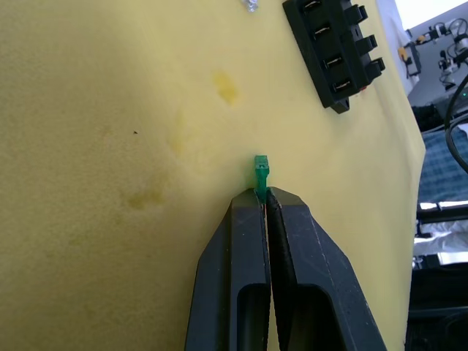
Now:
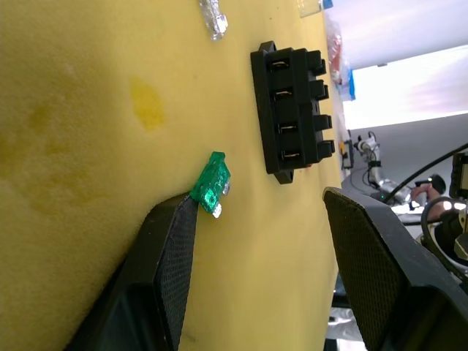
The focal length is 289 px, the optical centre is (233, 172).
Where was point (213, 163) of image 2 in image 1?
moved
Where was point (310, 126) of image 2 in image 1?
[354, 53]
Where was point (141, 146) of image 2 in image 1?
[230, 117]
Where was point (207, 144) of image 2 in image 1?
[270, 100]
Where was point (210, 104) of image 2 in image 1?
[264, 66]
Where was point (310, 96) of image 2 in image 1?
[348, 24]
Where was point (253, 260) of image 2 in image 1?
[330, 183]
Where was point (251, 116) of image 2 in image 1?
[297, 62]
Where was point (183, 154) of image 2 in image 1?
[256, 114]
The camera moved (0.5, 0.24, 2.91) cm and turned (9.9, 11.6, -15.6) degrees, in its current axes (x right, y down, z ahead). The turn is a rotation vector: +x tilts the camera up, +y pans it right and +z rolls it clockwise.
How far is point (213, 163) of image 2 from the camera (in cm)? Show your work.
Match in image 1: it moved, so can't triangulate
Depth ≈ 10.3 cm
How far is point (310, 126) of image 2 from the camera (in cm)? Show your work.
Match in image 1: (354, 53)
Lens distortion: small
With the camera's turn undone = (354, 53) rotated by (-9.9, -11.6, 15.6) degrees = (304, 138)
Parallax in y = 138 - 126 = 12 px
Pixels from centre = 138 - 172 = -34 px
Depth = (focal length · move down - pixels from centre · move ahead) / parallax = (289 · 0.24 - (-34) · 2.91) / 12 = (69.36 - (-98.94)) / 12 = 168.3 / 12 = 14.0 cm
